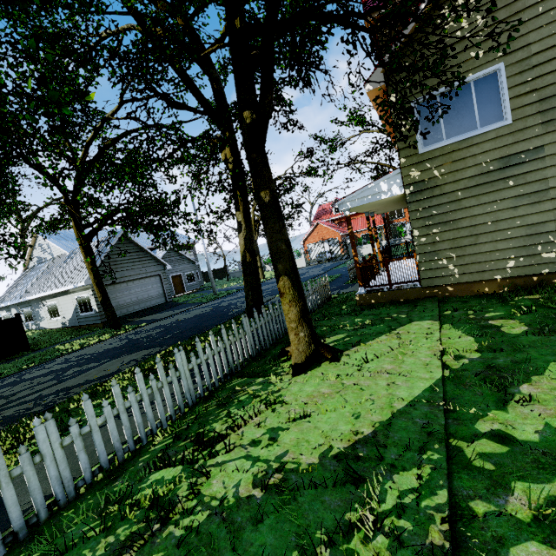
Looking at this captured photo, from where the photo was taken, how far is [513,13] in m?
6.29

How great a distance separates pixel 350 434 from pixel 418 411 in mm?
893

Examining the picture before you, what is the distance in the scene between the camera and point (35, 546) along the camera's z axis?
265 centimetres

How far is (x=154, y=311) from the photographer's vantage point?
69.4 feet

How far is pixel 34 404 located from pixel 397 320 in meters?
9.70

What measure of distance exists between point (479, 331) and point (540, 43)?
6.60 meters

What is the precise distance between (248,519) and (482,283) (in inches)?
312

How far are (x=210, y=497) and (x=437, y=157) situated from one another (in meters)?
8.73

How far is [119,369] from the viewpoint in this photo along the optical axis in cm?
885

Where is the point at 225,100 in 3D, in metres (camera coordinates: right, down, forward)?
(-2.29, -7.73, 12.10)

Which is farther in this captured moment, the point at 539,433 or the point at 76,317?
the point at 76,317

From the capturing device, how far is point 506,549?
187 centimetres

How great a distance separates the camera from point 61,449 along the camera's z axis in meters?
3.31

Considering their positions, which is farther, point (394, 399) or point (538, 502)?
point (394, 399)

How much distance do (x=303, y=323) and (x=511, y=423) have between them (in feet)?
10.5

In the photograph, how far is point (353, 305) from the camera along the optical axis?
9492 millimetres

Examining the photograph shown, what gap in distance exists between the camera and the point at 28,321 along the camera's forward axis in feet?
81.8

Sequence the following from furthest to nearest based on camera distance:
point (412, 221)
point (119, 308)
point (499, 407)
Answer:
1. point (119, 308)
2. point (412, 221)
3. point (499, 407)

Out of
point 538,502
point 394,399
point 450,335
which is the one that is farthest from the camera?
point 450,335

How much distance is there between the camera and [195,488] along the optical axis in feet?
9.66

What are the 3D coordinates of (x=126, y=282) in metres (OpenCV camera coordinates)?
(-11.40, 0.36, 20.91)

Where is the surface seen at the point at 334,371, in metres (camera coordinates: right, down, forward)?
(1.00, 1.67, 4.96)

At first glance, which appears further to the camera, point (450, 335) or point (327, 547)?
point (450, 335)
